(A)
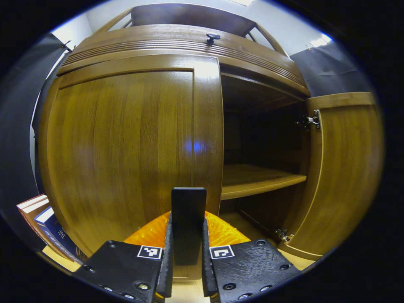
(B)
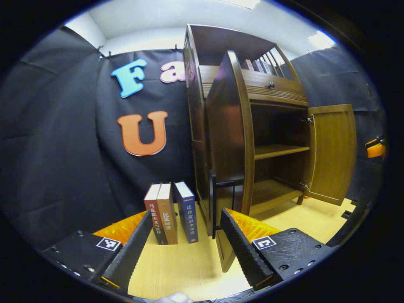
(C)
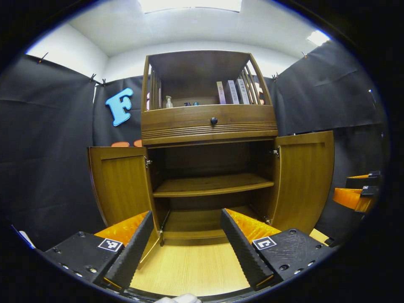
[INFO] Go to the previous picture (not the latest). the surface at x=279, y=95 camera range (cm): 44.0
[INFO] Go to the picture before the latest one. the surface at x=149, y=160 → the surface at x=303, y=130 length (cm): 91.7
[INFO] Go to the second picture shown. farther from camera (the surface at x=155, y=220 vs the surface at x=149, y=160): surface at x=149, y=160
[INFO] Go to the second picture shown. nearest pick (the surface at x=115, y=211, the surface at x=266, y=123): surface at x=115, y=211
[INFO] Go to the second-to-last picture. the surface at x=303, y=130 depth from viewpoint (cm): 55.2
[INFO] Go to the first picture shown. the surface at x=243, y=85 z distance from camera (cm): 22.6
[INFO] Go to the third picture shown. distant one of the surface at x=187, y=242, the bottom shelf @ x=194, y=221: bottom shelf @ x=194, y=221
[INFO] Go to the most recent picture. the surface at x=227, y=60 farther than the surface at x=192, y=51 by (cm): 8.2
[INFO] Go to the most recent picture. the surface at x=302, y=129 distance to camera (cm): 97.9
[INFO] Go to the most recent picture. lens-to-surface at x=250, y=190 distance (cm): 86.3
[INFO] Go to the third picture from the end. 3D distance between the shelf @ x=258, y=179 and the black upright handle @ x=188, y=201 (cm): 20.3
